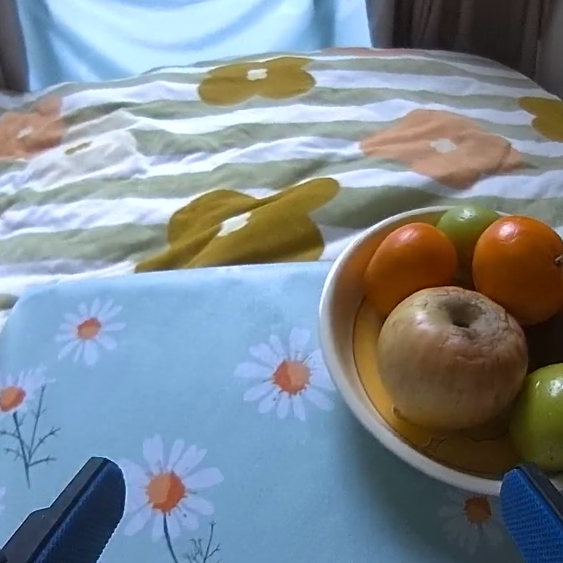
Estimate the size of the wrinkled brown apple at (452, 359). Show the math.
Actual span ≈ 6.8 cm
Endpoints: (452, 286), (452, 430)
Apparent span = 430 - 286 = 144 px
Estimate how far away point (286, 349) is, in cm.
26.8
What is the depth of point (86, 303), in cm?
29.4
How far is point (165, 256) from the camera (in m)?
0.589
